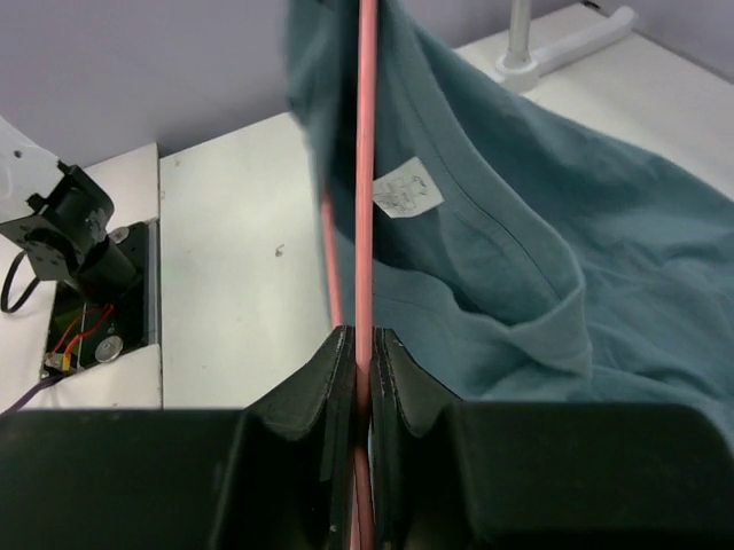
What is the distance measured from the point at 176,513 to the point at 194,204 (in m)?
0.606

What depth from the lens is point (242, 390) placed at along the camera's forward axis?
40.2cm

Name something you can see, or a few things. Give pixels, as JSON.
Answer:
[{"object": "thin pink hanger", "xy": [367, 172]}]

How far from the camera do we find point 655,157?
410 mm

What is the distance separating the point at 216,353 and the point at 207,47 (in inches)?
17.36

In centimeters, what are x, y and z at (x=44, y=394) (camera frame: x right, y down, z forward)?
(-31.7, 12.1, 44.4)

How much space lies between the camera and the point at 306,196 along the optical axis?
55.2 centimetres

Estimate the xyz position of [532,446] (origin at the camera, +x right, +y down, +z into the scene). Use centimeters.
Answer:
(1.2, 1.2, 3.1)

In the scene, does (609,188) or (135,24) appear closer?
(609,188)

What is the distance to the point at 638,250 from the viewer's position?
373mm

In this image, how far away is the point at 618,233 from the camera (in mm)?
390

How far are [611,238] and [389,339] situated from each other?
1.105 ft

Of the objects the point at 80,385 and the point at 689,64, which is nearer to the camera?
the point at 80,385

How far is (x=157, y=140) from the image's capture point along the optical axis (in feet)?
2.286

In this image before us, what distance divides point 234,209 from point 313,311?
20.4 centimetres

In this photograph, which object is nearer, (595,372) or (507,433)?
(507,433)

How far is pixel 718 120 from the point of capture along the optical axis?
0.491 metres

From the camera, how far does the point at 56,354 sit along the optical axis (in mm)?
452
